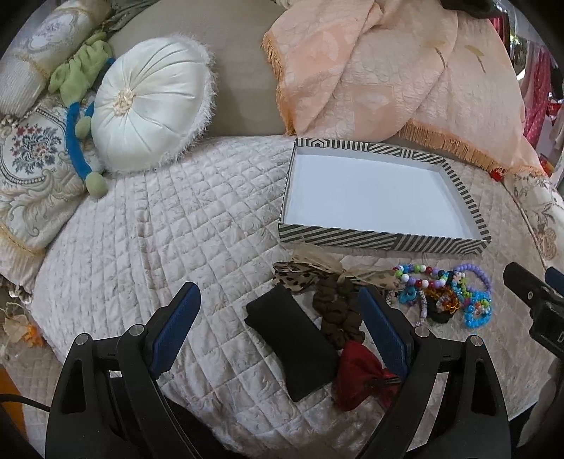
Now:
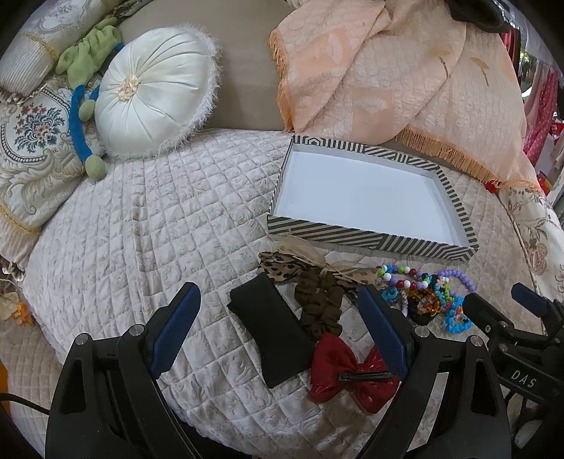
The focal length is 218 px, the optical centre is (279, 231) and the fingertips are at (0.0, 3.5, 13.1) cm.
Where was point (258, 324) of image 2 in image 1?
[278, 336]
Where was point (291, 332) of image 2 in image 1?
[313, 342]
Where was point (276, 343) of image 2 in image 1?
[299, 356]
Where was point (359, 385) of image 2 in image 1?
[385, 390]
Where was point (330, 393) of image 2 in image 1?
[357, 401]
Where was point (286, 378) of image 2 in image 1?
[311, 390]
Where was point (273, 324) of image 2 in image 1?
[294, 336]
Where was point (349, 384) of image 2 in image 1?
[374, 390]
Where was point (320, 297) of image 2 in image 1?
[340, 304]
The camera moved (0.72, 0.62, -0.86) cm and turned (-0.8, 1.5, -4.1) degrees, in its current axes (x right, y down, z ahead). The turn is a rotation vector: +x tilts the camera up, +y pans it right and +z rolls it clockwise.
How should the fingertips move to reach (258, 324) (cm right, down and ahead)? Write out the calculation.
Same point in image 1: (278, 336)
Lens distortion: too large to triangulate
Estimated depth ≈ 18.1 cm
Right of the camera ≈ -1.8 cm
Down from the camera ≈ 8.2 cm
Offset = (right, down, depth) − fingertips = (-1.8, 8.2, 18.1) − (0.0, 3.5, 13.1) = (-1.8, 4.7, 5.0) cm
Is that point where the fingertips would close? no
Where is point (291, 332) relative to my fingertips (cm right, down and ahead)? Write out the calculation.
Same point in image 1: (313, 342)
Lens distortion: too large to triangulate
Estimated depth ≈ 17.4 cm
Right of the camera ≈ 1.1 cm
Down from the camera ≈ 8.7 cm
Offset = (right, down, depth) − fingertips = (1.1, 8.7, 17.4) − (0.0, 3.5, 13.1) = (1.1, 5.2, 4.3) cm
Is that point where the fingertips would close? no
